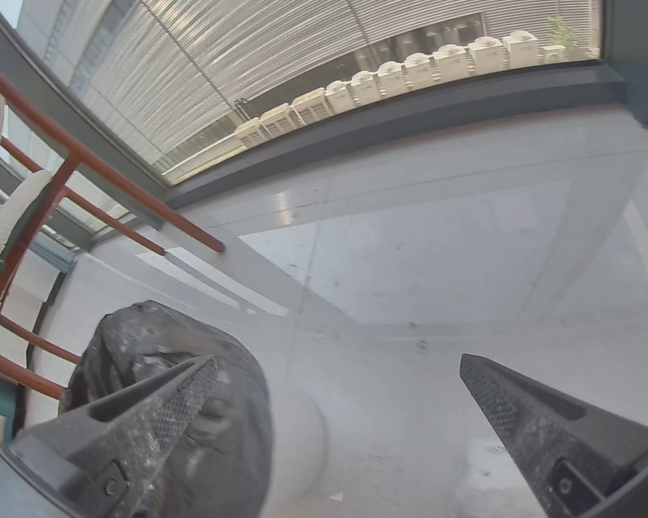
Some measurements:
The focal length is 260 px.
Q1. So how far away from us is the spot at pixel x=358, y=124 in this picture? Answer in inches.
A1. 19.9 in

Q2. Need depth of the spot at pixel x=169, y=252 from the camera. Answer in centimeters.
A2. 79.2 cm

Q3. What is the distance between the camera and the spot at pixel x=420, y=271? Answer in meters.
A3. 0.347 m

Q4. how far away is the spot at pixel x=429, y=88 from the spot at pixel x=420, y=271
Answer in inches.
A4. 15.8 in

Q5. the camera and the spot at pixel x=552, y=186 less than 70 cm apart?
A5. Yes

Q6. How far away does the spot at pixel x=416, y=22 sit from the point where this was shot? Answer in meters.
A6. 0.342 m

